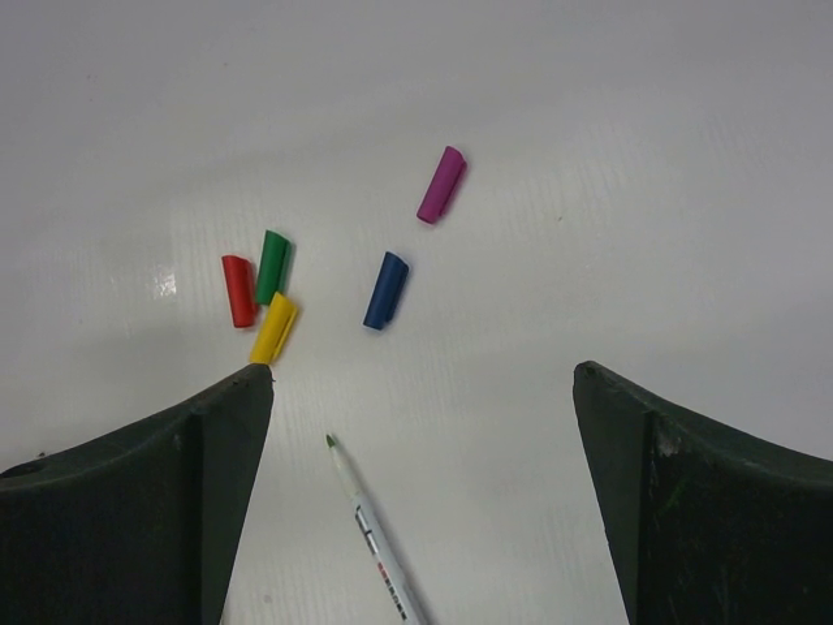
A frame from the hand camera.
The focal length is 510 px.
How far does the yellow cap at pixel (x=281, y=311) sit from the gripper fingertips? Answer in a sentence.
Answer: The gap from the gripper tips to the yellow cap at pixel (x=281, y=311) is around 15.6 cm.
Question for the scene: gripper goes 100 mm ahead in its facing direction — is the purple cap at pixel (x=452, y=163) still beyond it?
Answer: Yes
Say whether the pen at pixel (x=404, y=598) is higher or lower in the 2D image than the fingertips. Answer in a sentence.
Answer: In the 2D image, the pen at pixel (x=404, y=598) appears lower than the fingertips.
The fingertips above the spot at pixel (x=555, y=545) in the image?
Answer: Yes.
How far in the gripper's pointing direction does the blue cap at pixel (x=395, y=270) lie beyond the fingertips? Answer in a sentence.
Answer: Depth-wise, along the approach, the blue cap at pixel (x=395, y=270) lies in front of the fingers by 11.1 cm.
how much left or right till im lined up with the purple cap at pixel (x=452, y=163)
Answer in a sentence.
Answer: I need to move sideways to line up with the purple cap at pixel (x=452, y=163), and the move is 1.6 cm to the right.
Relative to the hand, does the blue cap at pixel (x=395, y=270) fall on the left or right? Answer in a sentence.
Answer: The side of the gripper that the blue cap at pixel (x=395, y=270) is on is the left.
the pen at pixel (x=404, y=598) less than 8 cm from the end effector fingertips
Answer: No
